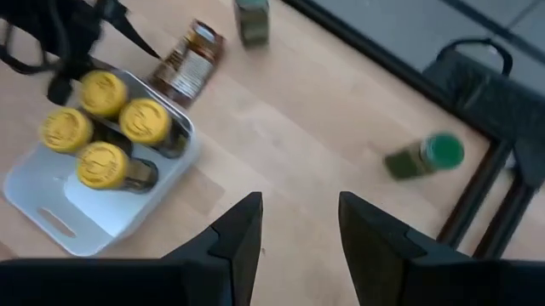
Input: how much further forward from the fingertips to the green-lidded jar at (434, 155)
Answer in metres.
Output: 0.191
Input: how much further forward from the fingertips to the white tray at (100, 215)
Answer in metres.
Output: 0.228
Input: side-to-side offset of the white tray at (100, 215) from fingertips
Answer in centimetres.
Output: 25.0 to the left
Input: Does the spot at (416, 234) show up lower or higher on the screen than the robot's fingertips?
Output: lower
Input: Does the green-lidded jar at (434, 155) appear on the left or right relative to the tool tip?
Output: right
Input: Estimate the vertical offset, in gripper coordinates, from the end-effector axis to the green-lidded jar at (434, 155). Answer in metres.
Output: 0.052 down
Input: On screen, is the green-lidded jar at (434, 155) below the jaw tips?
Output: no
